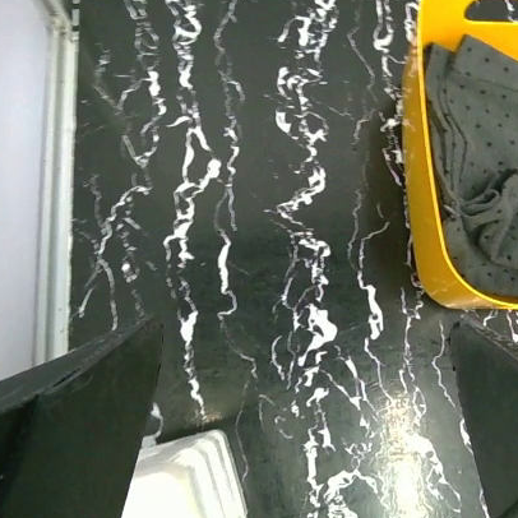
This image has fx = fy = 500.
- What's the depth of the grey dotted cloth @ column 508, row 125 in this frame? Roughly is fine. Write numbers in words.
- twenty inches
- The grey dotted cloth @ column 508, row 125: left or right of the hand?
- right
